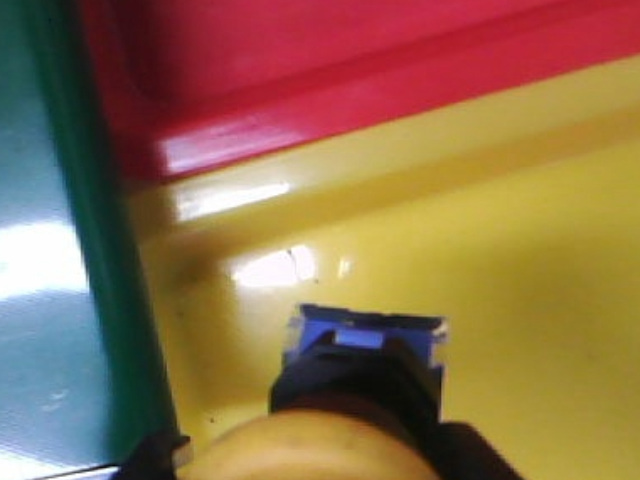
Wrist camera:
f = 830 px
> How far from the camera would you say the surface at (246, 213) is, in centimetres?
24.4 centimetres
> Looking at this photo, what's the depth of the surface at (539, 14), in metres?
0.257 metres
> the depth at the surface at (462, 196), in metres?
0.267 metres
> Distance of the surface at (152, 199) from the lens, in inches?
9.5 inches
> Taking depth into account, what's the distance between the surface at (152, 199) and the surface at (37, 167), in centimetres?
4.3 centimetres
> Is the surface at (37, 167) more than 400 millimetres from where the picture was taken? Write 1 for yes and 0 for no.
0
